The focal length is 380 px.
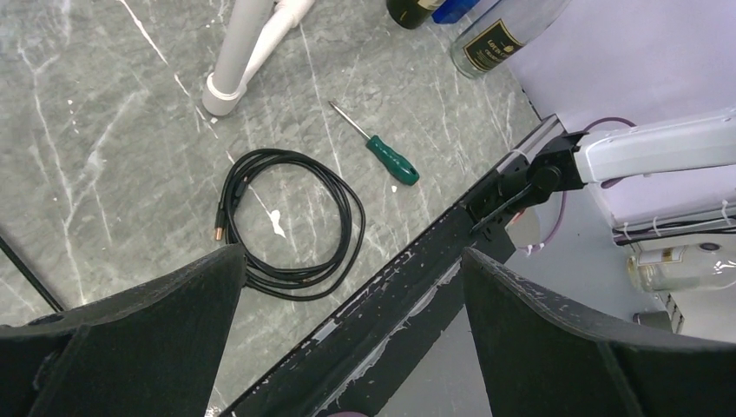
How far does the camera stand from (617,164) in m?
0.466

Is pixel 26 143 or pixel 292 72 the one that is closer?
pixel 26 143

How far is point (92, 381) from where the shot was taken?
0.068m

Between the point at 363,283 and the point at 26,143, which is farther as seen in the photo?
the point at 363,283

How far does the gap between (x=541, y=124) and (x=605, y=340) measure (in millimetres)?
806

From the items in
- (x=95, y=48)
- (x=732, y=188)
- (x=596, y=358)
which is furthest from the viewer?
(x=732, y=188)

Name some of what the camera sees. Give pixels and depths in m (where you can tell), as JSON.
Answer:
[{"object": "screwdriver", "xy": [391, 162], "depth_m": 0.511}, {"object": "cable", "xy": [291, 221]}]

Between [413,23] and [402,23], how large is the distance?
1.8cm

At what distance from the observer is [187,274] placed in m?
0.107

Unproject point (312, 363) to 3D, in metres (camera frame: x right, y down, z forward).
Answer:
(-0.059, 0.165, 0.405)

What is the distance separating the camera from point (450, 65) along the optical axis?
2.165 ft

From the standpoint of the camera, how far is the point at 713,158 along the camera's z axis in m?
0.396

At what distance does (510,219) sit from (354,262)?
0.305 metres

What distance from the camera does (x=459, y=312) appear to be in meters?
0.523

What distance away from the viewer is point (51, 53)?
0.351m

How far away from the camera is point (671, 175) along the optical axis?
715mm

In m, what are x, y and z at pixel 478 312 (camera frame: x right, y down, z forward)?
(0.038, 0.034, 0.126)

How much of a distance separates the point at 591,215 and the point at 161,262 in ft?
2.563
